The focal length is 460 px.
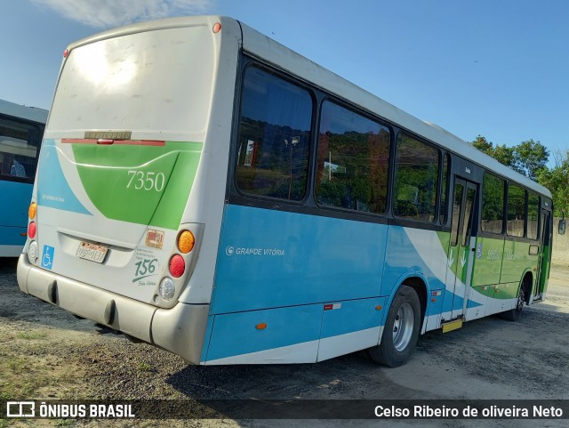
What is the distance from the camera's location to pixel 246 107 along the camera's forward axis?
3.62 metres

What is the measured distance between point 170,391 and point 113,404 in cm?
55

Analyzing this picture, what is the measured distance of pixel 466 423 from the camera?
4.38 meters

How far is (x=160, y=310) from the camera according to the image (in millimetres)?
3330

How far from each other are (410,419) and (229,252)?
2457 mm

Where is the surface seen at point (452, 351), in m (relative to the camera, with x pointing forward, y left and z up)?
(6.98, -2.54, -2.07)

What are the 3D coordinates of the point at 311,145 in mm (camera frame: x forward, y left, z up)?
(4199, -247, 624)

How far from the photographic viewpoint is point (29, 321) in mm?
5922

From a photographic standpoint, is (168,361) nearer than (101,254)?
No

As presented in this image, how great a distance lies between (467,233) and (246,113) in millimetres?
5078

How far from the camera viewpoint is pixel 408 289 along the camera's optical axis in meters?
5.89

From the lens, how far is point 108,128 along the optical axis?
4.06 metres

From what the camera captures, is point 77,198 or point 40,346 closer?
point 77,198

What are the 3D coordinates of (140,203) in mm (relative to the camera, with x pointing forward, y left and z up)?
(3645, 1143, 84)

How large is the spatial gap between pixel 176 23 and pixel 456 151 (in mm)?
4643

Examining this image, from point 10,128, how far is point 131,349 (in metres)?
6.08

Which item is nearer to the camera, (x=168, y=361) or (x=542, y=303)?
(x=168, y=361)

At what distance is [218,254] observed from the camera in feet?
11.1

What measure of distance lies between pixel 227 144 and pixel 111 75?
1587 mm

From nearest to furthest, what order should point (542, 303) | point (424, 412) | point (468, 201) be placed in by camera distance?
point (424, 412)
point (468, 201)
point (542, 303)

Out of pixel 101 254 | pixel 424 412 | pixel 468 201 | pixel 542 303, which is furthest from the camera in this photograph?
pixel 542 303

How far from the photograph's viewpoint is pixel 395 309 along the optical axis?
565 cm

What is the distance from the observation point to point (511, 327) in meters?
9.50
